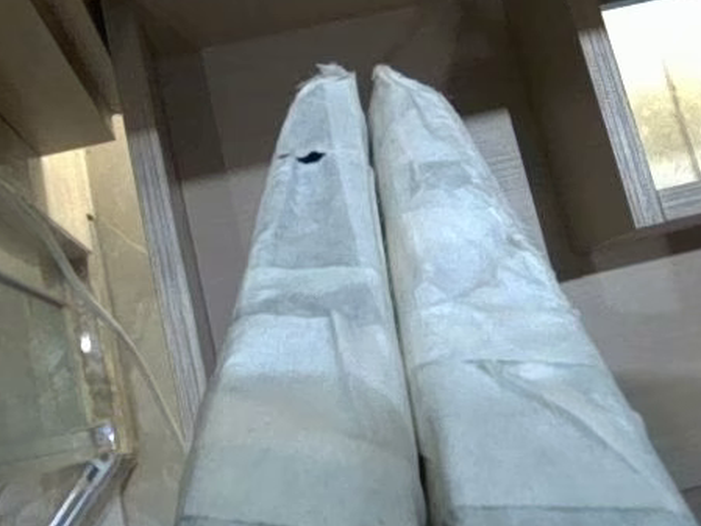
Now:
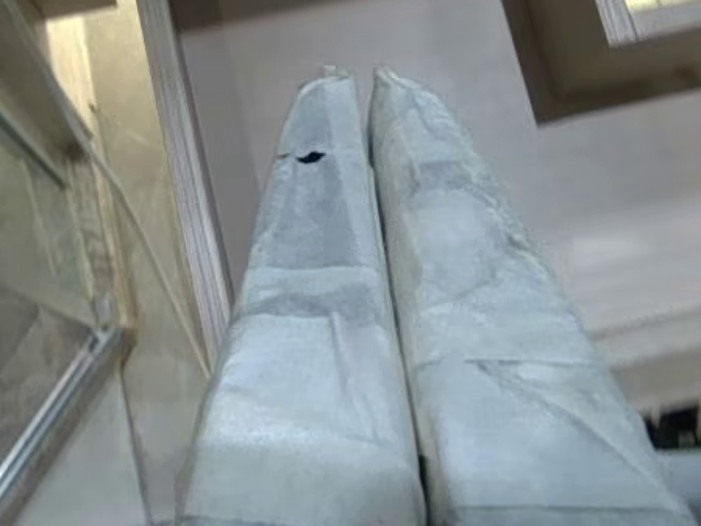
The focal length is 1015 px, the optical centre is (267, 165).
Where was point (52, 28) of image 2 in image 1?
[47, 161]
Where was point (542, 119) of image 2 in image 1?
[559, 272]
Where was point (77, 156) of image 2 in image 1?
[75, 273]
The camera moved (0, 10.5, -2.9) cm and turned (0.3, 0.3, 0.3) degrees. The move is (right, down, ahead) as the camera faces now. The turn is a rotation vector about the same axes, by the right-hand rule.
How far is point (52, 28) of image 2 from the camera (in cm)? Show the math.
Match in image 1: (47, 161)
Lens distortion: small
With the camera's turn undone = (47, 161) rotated by (-0.3, -0.3, -0.3) degrees = (41, 167)
Parallax in y = 167 − 28 = 139 px
Pixels from centre = 167 − 165 = 2 px
Depth = (focal length × move down − pixels from centre × move ahead) / parallax = (1015 × 10.5 − 2 × (-2.9)) / 139 = (10657.5 − (-5.8)) / 139 = 10663.3 / 139 = 76.7 cm
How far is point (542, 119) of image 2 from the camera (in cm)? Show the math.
Match in image 1: (559, 272)
Lens distortion: small
With the camera's turn undone = (559, 272) rotated by (-0.3, -0.3, -0.3) degrees = (554, 276)
Parallax in y = 276 − 119 = 157 px
Pixels from centre = 276 − 165 = 111 px
Depth = (focal length × move down − pixels from centre × move ahead) / parallax = (1015 × 10.5 − 111 × (-2.9)) / 157 = (10657.5 − (-321.9)) / 157 = 10979.4 / 157 = 69.9 cm
